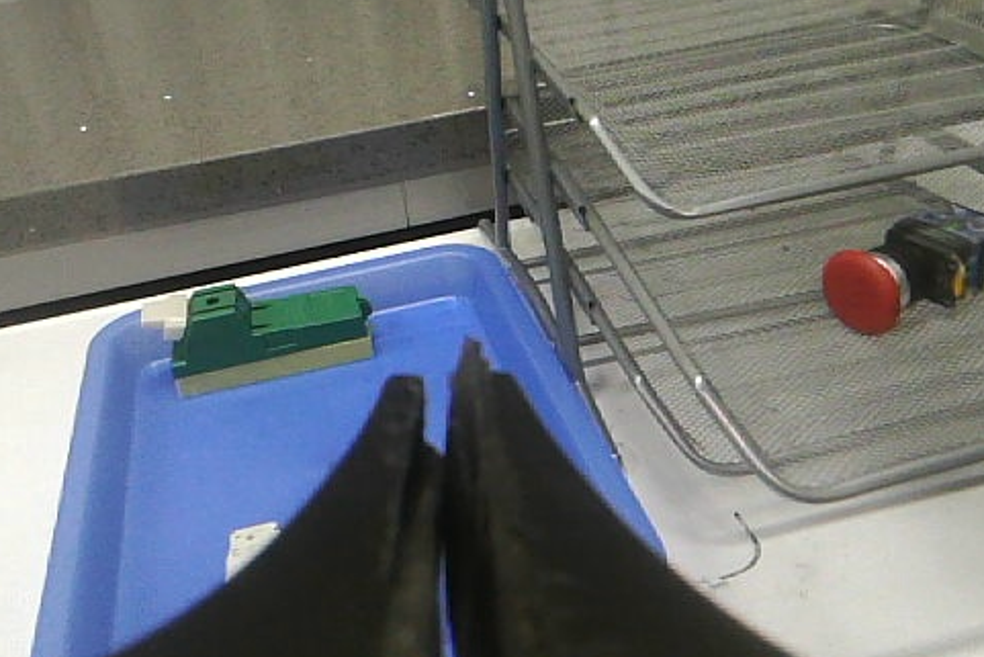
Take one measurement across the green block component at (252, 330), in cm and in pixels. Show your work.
True size ≈ 11.8 cm
Edges: (174, 346), (371, 307)
Size in the image = √((371 - 174)² + (346 - 307)²) = 201 px
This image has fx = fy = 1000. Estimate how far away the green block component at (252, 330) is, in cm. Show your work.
Depth = focal length × true size / size in the image = 1000 × 11.8 / 201 = 58.7 cm
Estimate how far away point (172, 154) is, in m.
0.700
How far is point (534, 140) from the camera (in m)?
0.508
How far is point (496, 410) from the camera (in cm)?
10.6
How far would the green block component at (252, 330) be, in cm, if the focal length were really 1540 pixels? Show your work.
Depth = focal length × true size / size in the image = 1540 × 11.8 / 201 = 90.4 cm
